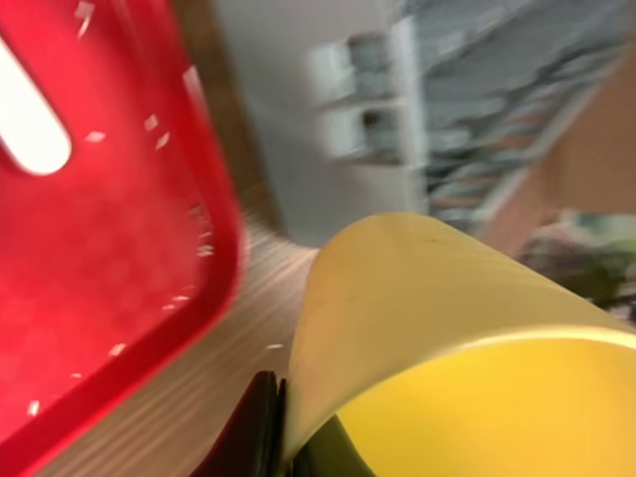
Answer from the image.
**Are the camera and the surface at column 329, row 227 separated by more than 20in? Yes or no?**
no

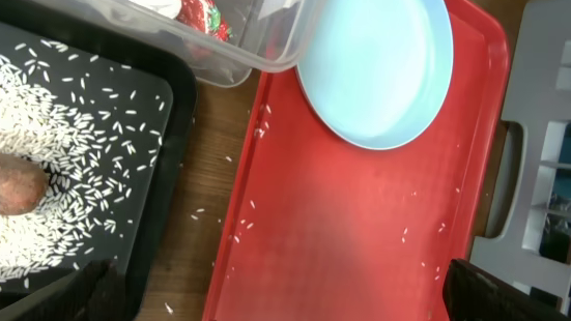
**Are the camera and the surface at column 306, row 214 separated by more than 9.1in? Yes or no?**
yes

